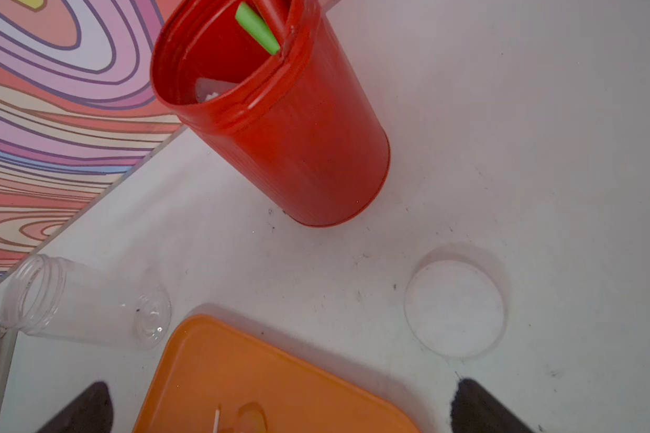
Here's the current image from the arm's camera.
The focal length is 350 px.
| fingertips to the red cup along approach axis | 4.7 inches |
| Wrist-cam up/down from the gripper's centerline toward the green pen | Up |
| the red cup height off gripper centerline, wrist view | Up 1.9 inches |
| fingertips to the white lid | 6.0 inches |
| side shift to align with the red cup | Left 0.2 inches |
